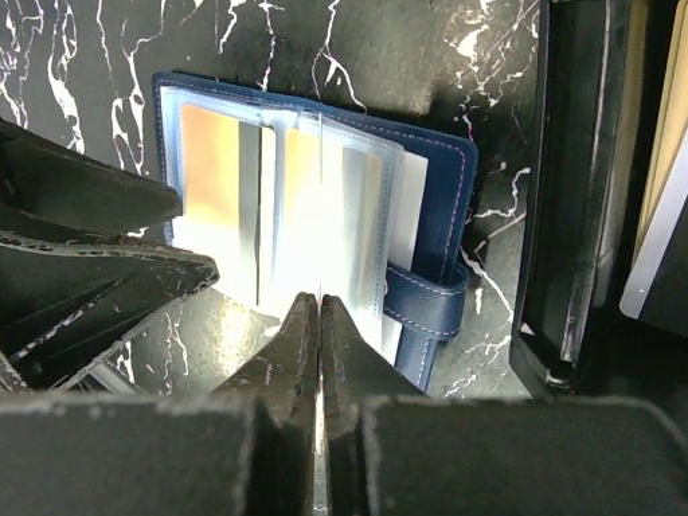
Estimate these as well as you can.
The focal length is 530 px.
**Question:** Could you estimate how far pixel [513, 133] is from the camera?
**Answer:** 17.0 cm

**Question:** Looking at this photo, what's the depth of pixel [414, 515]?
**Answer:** 3.1 cm

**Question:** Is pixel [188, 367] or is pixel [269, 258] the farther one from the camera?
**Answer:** Pixel [188, 367]

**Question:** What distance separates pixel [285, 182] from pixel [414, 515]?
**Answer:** 18.5 cm

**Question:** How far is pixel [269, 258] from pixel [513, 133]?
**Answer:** 11.4 cm

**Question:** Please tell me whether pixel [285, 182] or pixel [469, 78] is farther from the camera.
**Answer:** Pixel [285, 182]

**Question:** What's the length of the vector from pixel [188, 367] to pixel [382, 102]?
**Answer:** 20.7 cm

